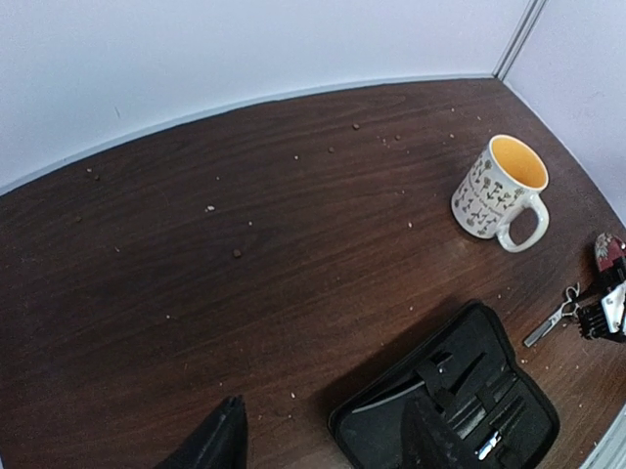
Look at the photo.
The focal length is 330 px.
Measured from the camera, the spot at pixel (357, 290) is 36cm away.
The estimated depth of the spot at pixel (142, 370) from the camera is 28cm.
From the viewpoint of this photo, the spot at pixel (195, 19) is 35cm away.
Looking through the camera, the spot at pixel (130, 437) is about 25cm away.
